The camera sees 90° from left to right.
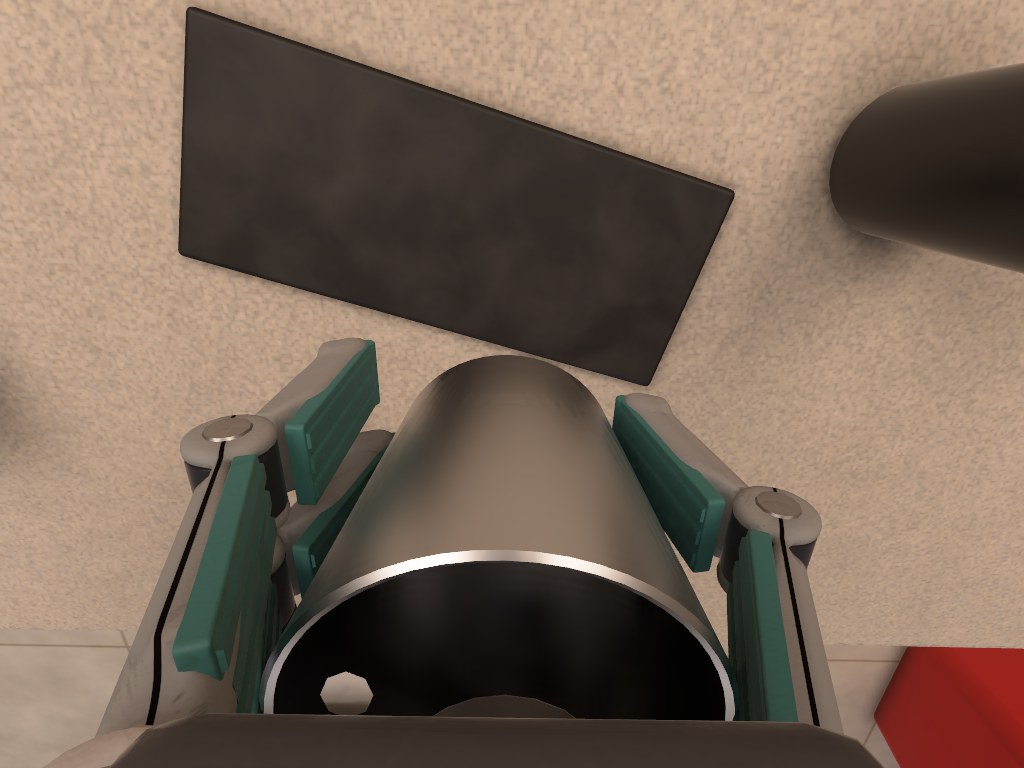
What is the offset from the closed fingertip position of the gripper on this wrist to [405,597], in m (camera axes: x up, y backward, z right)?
(-0.036, 0.009, -0.024)

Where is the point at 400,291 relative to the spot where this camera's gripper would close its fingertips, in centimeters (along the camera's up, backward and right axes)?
(7.7, -20.9, -7.2)

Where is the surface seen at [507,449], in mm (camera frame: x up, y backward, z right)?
(-11, -86, -1)

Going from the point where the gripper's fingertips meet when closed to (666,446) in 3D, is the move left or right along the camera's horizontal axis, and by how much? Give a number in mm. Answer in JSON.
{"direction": "right", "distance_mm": 36}

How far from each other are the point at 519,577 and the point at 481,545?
87 millimetres

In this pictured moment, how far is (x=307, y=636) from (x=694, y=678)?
64 millimetres

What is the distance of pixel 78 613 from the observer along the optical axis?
47.3 centimetres

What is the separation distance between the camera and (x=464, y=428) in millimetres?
95

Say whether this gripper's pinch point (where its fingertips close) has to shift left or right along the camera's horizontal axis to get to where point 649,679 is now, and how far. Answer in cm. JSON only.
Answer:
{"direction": "right", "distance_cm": 2.8}

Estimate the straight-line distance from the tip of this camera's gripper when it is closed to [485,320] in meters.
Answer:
0.226

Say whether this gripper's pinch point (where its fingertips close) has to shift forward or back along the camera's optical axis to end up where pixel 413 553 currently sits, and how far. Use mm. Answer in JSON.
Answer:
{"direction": "back", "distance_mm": 68}

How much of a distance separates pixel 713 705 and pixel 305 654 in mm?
65

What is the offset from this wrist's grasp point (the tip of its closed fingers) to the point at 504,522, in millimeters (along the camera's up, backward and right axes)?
(-3, 65, 1)

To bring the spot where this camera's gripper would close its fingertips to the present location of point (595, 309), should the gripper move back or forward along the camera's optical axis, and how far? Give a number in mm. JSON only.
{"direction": "forward", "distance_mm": 215}

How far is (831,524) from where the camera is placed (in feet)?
1.420

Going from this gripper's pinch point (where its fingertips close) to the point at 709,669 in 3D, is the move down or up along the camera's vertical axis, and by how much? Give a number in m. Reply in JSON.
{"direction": "down", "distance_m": 0.028}

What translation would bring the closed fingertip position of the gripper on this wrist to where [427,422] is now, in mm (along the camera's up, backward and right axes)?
(7, 27, -16)

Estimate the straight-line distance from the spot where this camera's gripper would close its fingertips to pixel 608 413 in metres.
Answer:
0.267

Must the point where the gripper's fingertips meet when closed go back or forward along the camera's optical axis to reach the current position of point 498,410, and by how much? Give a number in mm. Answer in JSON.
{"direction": "back", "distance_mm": 31}

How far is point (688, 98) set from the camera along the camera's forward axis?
0.992ft
